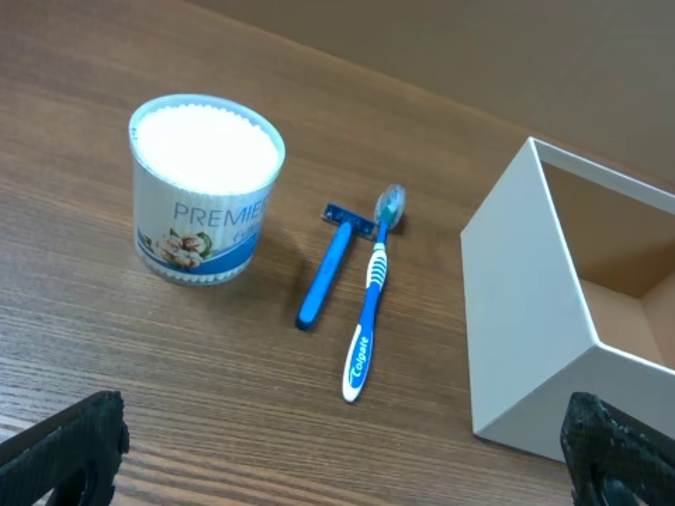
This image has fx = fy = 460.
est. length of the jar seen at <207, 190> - 10.9 cm
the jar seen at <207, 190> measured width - 6.9 cm
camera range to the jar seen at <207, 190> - 22.2 cm
